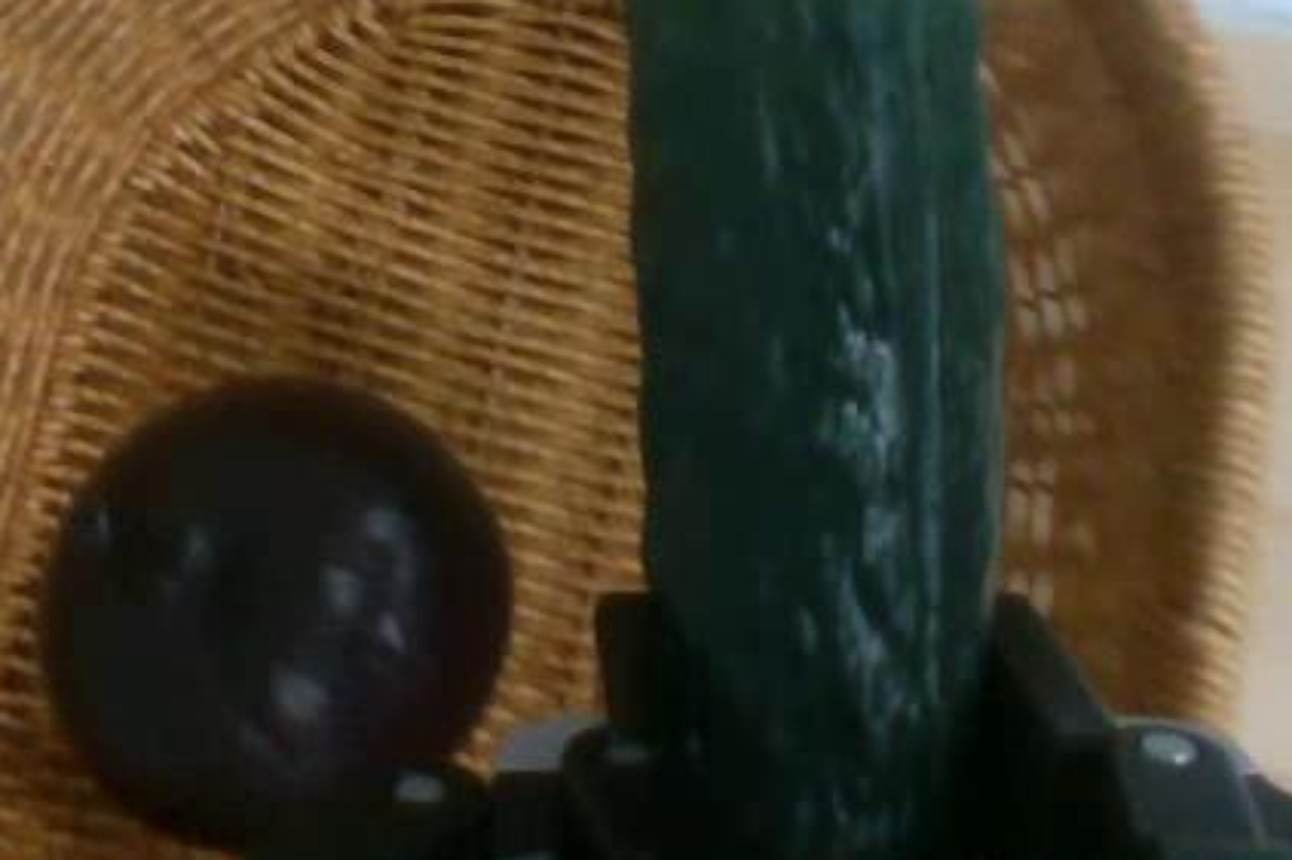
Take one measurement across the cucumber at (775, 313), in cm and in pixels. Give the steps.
Actual size ≈ 3.2 cm
Edges: (642, 319), (1006, 303)
Size in pixels = √((1006 - 642)² + (319 - 303)²) = 364 px
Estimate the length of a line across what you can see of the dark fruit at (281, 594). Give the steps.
Actual size ≈ 7.9 cm
Edges: (52, 709), (479, 496)
Size in pixels = √((479 - 52)² + (709 - 496)²) = 477 px
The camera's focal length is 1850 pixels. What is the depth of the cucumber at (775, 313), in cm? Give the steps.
Distance from the camera = focal length · actual size / size in pixels = 1850 · 3.2 / 364 = 16.3 cm
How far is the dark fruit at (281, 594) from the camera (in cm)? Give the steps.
Distance from the camera = focal length · actual size / size in pixels = 1850 · 7.9 / 477 = 30.6 cm
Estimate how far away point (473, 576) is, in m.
0.308
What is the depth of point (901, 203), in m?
0.153
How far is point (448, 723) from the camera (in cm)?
30.6
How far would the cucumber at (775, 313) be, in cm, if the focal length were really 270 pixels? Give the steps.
Distance from the camera = focal length · actual size / size in pixels = 270 · 3.2 / 364 = 2.4 cm
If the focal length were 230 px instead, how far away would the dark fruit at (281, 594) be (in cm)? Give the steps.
Distance from the camera = focal length · actual size / size in pixels = 230 · 7.9 / 477 = 3.8 cm
